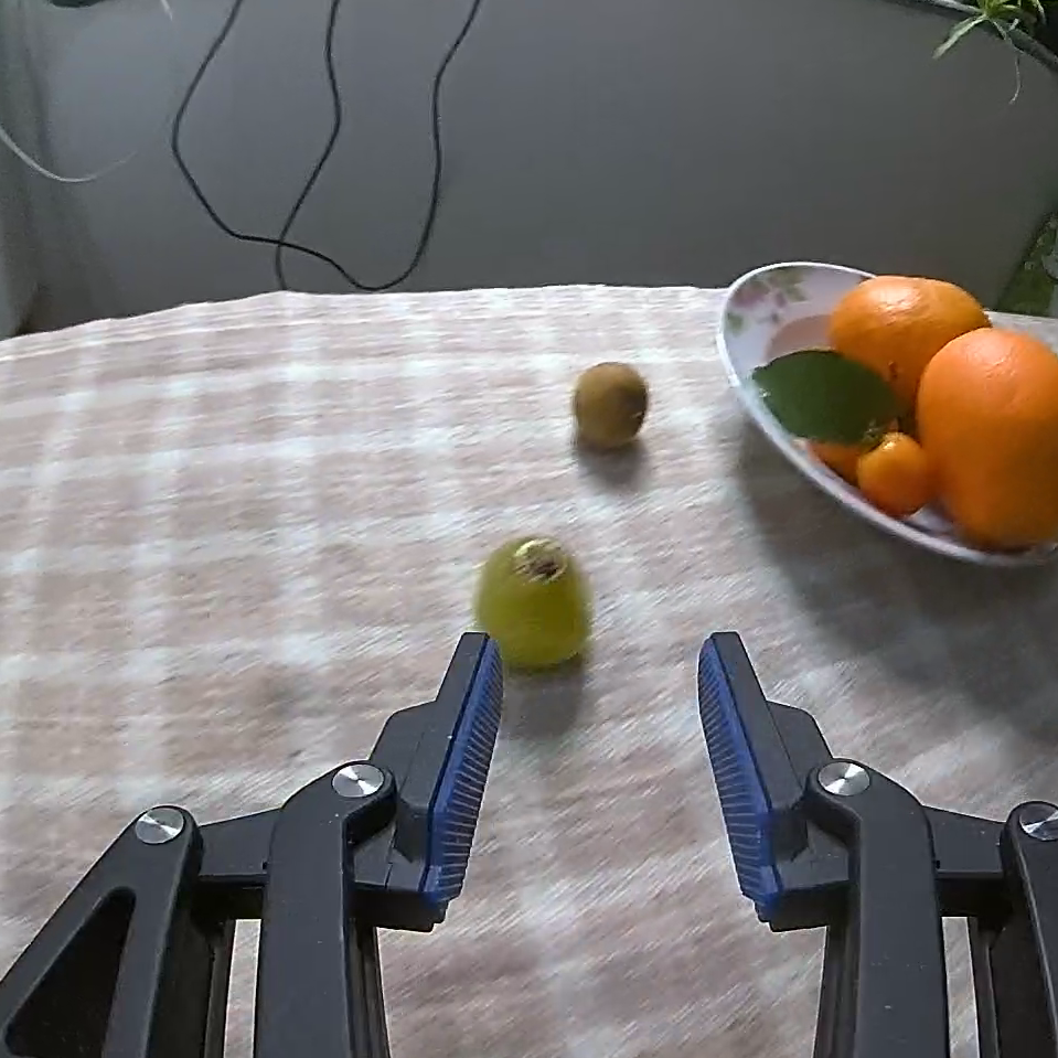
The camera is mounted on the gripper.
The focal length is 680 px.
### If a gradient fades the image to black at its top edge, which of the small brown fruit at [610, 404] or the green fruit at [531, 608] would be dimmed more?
the small brown fruit

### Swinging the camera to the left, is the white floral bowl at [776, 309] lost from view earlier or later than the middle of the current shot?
earlier

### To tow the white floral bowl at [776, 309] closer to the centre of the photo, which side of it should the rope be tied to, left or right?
left

